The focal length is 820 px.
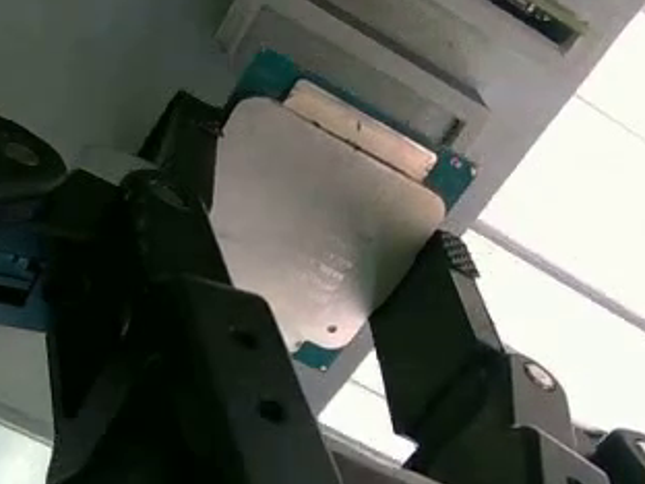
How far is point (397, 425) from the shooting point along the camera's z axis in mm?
141

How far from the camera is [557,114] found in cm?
18.5

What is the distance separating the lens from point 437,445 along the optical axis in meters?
0.126

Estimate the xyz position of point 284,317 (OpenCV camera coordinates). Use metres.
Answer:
(-0.008, 0.015, 0.158)

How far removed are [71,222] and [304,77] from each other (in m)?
0.052

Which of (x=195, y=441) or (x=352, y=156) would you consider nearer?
(x=195, y=441)

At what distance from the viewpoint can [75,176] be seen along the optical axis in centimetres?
11.5

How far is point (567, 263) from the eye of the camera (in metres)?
0.212

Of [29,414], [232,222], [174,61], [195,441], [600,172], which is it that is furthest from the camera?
[29,414]

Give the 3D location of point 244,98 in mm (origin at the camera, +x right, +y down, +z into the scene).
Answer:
(-13, -24, 138)

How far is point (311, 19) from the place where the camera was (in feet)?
0.526

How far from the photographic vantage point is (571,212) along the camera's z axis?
0.204 m

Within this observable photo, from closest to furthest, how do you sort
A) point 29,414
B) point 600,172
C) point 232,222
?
point 232,222 → point 600,172 → point 29,414

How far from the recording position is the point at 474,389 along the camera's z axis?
0.419ft

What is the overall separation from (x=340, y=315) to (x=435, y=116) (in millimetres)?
46

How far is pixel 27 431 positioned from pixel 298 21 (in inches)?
5.74

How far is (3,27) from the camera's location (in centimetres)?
16.9

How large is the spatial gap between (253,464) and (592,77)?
14.5 centimetres

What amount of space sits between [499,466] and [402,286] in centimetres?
5.6

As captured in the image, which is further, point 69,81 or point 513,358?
point 69,81

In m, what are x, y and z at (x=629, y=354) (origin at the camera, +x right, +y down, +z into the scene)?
(0.082, 0.030, 0.227)

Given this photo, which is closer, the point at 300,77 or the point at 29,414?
the point at 300,77

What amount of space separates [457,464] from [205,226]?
0.048 meters
